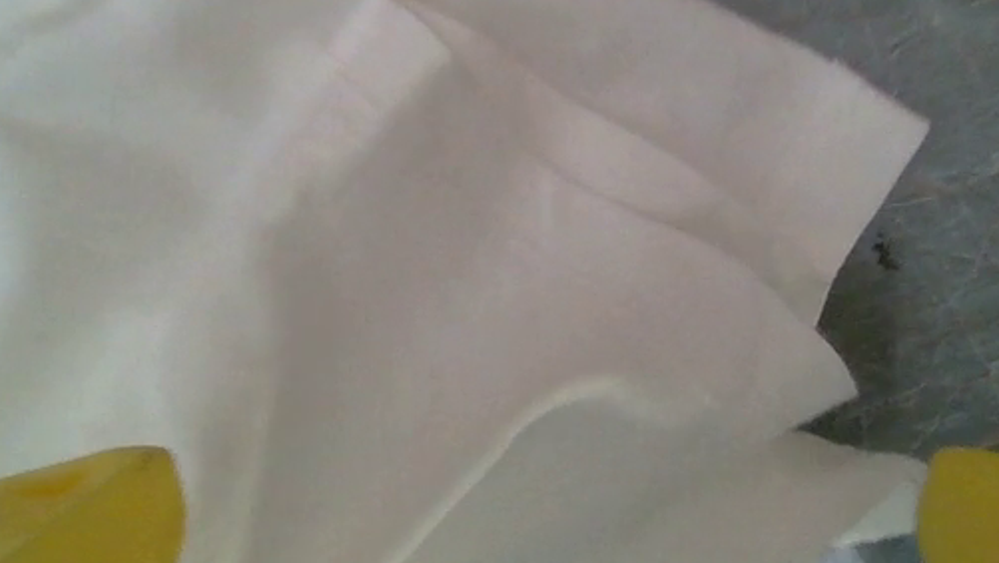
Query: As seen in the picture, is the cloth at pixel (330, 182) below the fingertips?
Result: no
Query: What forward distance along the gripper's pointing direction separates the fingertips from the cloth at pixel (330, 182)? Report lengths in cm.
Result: 7.4 cm
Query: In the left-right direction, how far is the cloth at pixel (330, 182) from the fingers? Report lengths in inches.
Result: left: 1.8 in
